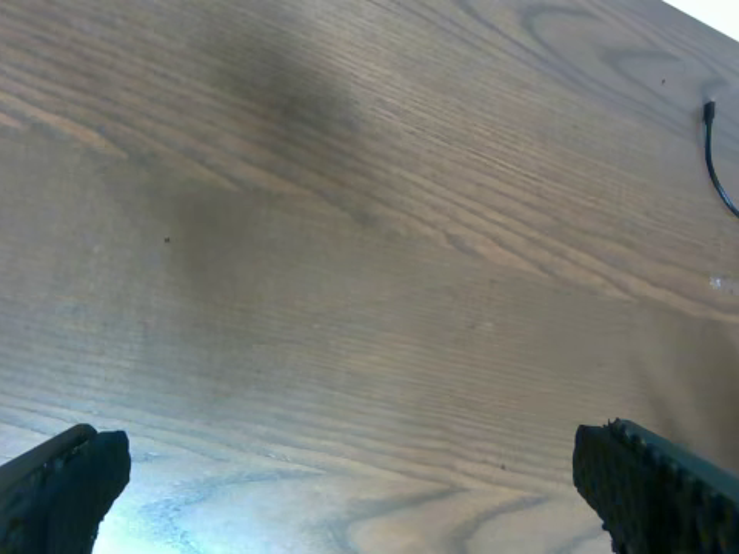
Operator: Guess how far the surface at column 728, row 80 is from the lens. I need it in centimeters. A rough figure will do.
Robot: 58 centimeters
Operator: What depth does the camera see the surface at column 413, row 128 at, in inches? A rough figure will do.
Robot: 16 inches
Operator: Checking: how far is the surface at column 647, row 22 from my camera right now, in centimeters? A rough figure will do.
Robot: 54 centimeters
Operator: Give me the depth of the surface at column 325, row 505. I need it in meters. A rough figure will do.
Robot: 0.34 meters
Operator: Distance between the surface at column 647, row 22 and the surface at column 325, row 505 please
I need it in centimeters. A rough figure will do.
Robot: 58 centimeters
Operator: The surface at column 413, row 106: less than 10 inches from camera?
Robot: no
